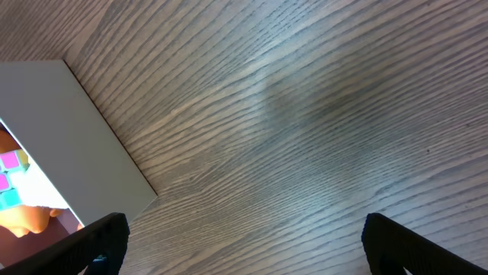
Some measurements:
fingertips to the orange toy along approach axis - 15 cm.
the orange toy side relative to gripper (left/right) - Left.
